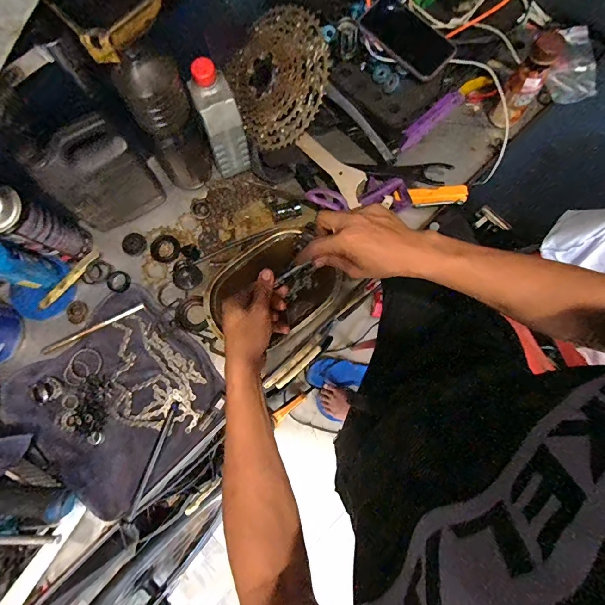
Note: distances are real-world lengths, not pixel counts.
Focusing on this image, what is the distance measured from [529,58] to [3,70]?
0.660m

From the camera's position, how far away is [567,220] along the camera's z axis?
808mm

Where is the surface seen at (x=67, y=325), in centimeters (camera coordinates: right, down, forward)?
(-38.1, 3.7, 59.2)

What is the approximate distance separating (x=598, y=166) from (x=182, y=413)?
0.936 meters

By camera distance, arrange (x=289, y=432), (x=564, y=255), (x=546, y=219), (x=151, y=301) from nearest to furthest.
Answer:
1. (x=151, y=301)
2. (x=564, y=255)
3. (x=546, y=219)
4. (x=289, y=432)

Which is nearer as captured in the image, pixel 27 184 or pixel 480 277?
pixel 480 277

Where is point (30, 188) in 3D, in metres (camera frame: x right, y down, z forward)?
(-0.349, -0.146, 0.471)

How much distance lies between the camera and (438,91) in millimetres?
572

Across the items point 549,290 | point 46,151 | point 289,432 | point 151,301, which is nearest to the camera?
point 549,290

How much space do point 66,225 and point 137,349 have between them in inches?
8.55

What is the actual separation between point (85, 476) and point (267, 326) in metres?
0.358

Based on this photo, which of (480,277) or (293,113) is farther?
(293,113)

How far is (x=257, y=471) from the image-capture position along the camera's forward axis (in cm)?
39.0

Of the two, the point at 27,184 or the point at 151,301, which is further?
the point at 151,301

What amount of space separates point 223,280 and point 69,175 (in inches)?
9.60

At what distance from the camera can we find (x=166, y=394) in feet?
1.843

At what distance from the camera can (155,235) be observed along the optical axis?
0.620 m

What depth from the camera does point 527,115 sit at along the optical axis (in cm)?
66.6

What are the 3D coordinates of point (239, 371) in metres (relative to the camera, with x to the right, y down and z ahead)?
(-0.075, 0.081, 0.435)

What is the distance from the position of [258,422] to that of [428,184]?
1.459 ft

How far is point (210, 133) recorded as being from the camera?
20.62 inches

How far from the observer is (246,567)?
0.340m

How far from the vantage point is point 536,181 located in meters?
0.891
